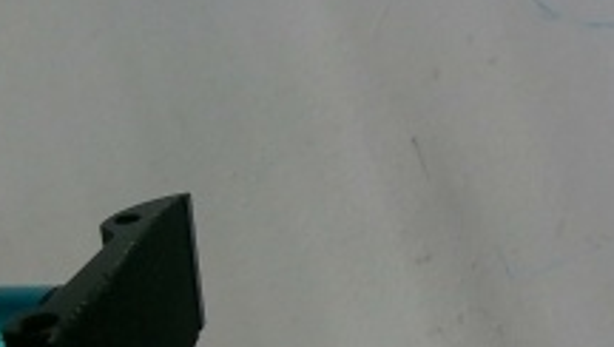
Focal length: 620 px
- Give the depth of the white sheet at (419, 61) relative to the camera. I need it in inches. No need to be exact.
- That's 9 inches.
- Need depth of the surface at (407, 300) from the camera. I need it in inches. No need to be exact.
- About 9 inches.
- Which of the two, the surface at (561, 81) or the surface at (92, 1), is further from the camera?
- That's the surface at (92, 1).
